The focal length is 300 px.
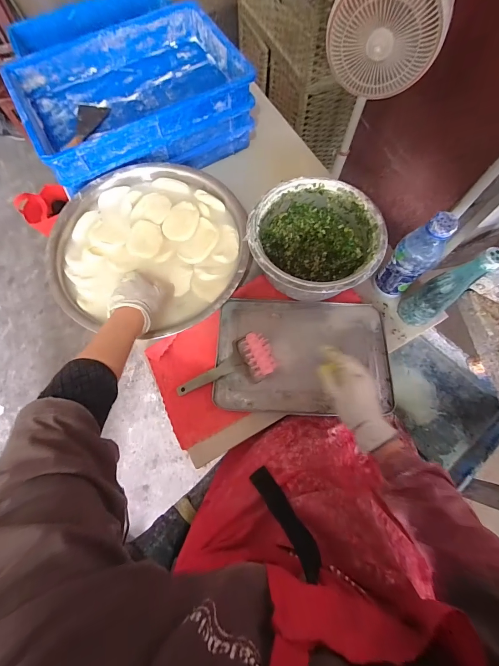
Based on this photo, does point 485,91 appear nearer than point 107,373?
No

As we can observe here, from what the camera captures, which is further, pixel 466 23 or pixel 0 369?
pixel 0 369

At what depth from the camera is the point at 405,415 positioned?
85.1 centimetres

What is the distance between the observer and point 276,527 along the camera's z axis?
435 mm

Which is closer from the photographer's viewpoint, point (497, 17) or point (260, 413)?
point (260, 413)

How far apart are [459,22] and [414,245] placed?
0.919 metres

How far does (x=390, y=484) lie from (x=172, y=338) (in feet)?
1.457

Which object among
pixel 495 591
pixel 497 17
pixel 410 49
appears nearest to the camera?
pixel 495 591

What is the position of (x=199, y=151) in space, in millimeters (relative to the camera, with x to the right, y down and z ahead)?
(-119, -431, 712)

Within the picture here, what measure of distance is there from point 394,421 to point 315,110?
1.143 metres

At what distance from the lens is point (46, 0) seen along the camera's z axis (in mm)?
1076

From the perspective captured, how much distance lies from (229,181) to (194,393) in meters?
0.692

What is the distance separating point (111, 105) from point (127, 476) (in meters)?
1.249

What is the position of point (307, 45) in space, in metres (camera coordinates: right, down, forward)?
(0.184, -0.912, 0.950)

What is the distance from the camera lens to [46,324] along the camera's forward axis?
4.220 feet

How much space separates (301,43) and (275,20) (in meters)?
0.211

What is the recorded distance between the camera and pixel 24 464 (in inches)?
9.96

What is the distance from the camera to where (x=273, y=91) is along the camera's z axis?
124.9cm

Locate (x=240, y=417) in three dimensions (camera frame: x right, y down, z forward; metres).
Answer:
(-0.017, 0.159, 0.566)

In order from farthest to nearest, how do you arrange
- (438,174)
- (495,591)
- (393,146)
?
1. (393,146)
2. (438,174)
3. (495,591)

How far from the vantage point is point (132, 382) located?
1.340 m

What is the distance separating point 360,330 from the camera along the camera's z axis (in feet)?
2.048

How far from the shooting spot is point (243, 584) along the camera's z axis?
24.7cm
